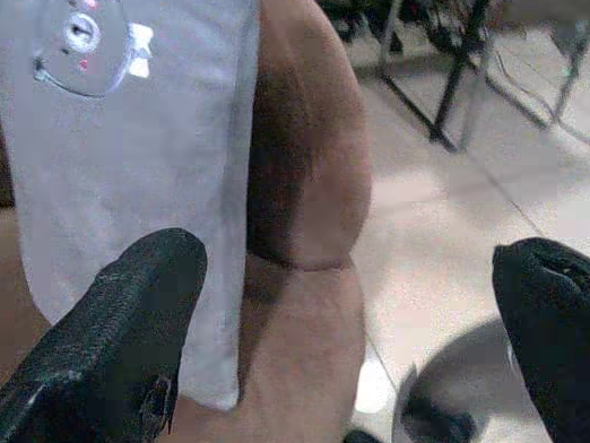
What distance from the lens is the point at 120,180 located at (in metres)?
0.30

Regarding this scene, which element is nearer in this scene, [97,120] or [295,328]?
[97,120]

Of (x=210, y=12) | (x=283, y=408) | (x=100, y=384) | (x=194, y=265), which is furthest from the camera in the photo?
(x=283, y=408)

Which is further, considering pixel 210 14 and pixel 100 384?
pixel 210 14

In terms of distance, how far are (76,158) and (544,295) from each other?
298 mm

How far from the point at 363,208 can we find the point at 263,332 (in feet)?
0.59

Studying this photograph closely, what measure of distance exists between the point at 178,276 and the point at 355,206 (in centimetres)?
43.6

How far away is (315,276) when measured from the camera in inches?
23.01

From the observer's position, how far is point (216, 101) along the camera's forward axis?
286 mm

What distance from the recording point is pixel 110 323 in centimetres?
6.6

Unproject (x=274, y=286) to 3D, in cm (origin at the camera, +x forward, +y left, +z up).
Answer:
(56.3, 2.5, -7.9)

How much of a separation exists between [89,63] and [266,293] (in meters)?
0.34

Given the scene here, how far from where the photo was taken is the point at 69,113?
293mm

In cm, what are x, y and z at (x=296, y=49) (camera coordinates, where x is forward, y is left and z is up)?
(46.4, -0.2, 17.4)

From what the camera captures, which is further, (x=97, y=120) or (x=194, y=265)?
(x=97, y=120)

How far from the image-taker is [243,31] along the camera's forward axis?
27.7 cm

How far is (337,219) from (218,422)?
24.3cm

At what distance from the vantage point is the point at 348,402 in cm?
50.6

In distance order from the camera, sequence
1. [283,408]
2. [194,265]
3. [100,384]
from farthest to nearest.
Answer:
1. [283,408]
2. [194,265]
3. [100,384]

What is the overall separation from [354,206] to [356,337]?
161mm

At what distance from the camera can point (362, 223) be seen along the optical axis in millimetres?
540

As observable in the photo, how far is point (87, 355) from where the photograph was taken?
2.40 inches

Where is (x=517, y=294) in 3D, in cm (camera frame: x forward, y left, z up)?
(9.0, -4.4, -1.4)
